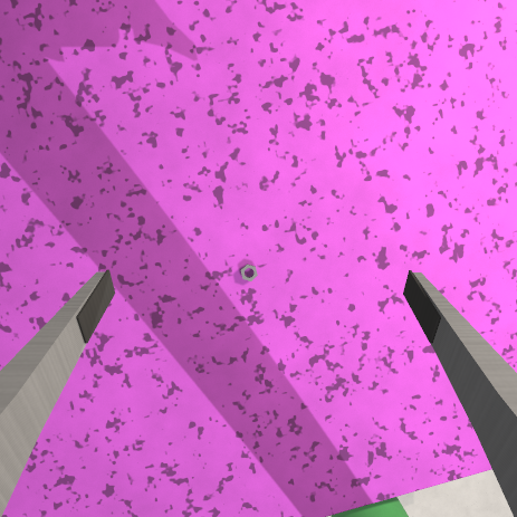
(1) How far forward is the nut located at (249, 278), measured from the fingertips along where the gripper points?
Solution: 16.5 cm
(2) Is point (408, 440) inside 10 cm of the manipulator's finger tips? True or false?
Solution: false
